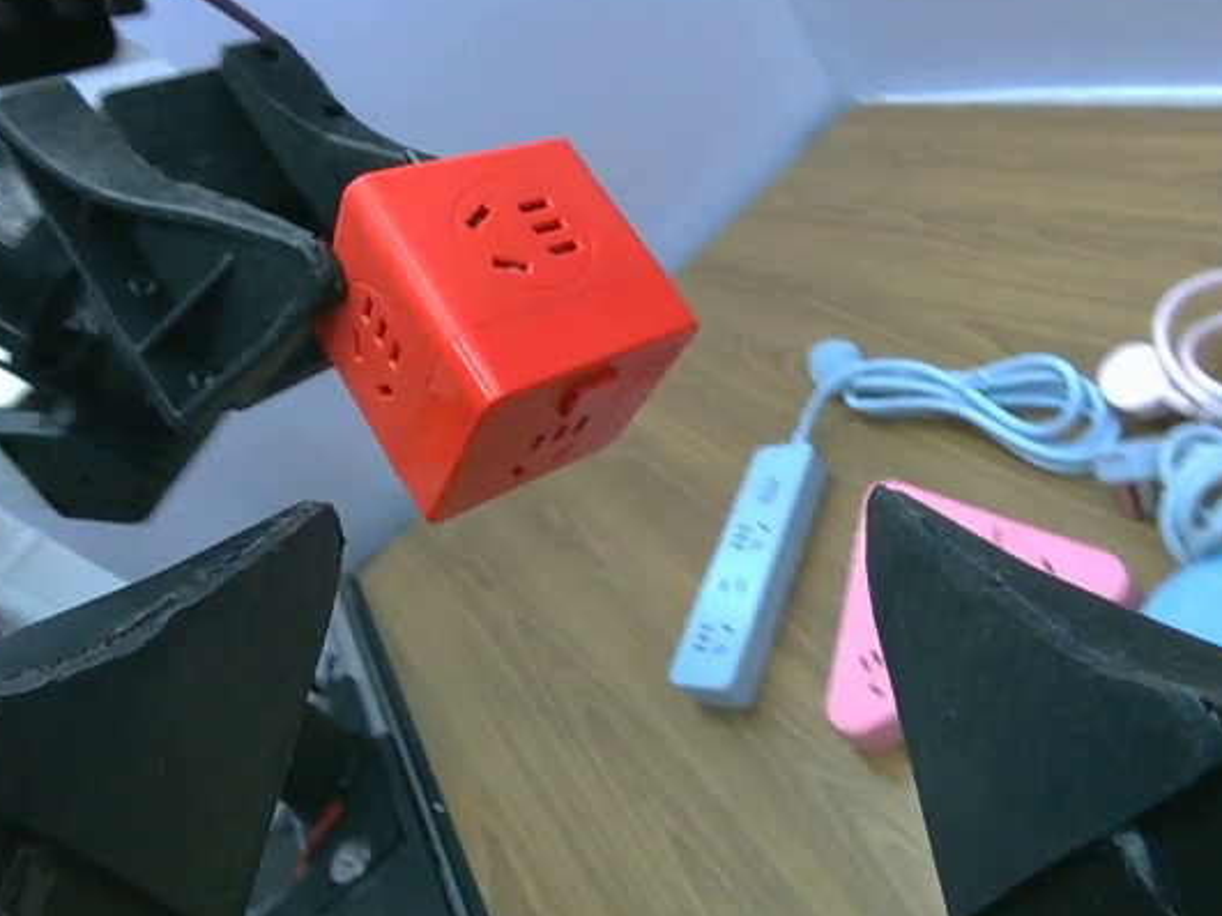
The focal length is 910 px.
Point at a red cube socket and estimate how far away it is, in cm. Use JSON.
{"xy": [507, 325], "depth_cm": 18.7}
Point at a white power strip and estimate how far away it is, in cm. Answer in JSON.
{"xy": [723, 659], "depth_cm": 49.8}
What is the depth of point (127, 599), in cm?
10.0
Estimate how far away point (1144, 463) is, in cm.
42.6
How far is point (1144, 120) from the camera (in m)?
0.659
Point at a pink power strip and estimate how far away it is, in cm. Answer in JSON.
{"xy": [861, 698], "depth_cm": 42.7}
